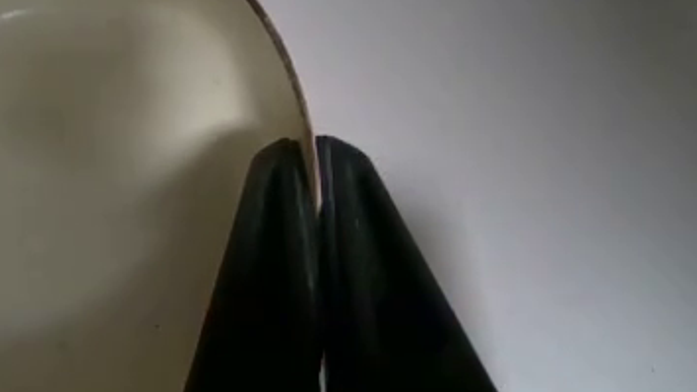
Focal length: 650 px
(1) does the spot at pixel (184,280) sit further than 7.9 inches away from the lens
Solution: No.
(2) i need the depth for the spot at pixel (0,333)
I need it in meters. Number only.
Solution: 0.158
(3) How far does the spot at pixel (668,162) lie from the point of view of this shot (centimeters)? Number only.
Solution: 16.3
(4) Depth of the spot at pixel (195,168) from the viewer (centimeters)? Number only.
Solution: 15.8
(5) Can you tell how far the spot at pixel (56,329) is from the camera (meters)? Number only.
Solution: 0.158
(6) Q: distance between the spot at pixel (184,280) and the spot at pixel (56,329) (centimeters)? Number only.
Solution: 3.7
